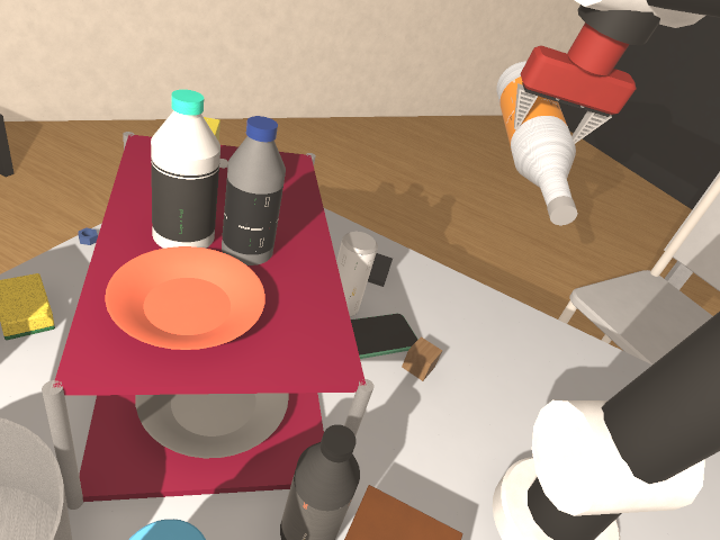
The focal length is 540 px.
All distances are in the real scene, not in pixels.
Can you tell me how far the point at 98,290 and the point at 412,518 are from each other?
383 millimetres

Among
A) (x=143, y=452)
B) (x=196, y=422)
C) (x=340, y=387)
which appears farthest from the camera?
(x=196, y=422)

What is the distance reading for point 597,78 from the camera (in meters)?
0.63

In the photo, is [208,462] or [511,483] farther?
[511,483]

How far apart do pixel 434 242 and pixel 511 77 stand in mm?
1686

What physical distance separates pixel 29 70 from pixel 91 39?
0.29 m

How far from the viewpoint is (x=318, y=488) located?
0.48m

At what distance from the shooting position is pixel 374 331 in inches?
32.37

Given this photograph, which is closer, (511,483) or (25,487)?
(25,487)

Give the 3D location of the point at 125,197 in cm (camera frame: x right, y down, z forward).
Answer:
(-28.4, -8.8, 65.0)

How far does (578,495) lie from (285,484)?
30.5cm

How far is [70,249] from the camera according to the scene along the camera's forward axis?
824 mm

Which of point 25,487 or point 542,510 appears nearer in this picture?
point 25,487

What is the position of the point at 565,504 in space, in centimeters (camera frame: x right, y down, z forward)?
(20.2, 23.0, 52.7)

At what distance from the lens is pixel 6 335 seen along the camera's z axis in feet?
2.19

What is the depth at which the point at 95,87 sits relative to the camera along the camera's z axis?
8.291 feet

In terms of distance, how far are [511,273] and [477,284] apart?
4.840 feet

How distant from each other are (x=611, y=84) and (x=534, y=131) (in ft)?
0.32

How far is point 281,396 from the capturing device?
0.67 meters

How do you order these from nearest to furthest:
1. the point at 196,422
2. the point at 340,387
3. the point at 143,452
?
the point at 340,387
the point at 143,452
the point at 196,422

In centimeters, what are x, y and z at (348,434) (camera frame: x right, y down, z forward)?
(-1.1, 14.7, 47.8)

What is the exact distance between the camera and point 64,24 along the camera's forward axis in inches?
90.91

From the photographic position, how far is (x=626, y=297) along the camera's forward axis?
5.237ft
